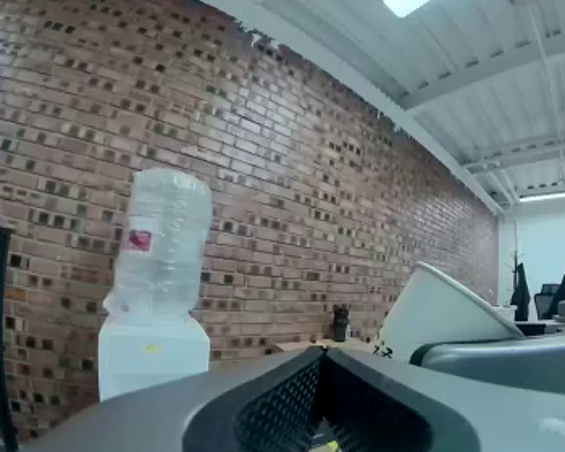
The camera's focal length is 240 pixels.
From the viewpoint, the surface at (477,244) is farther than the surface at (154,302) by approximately 2.17 m.
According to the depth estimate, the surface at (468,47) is 1.35 m from the camera.
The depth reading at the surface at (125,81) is 0.93 m.
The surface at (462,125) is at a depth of 2.23 m.
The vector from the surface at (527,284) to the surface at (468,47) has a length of 3.59 m.
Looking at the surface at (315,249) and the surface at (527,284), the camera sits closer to the surface at (315,249).
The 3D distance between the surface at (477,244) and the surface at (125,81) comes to 4.04 m.
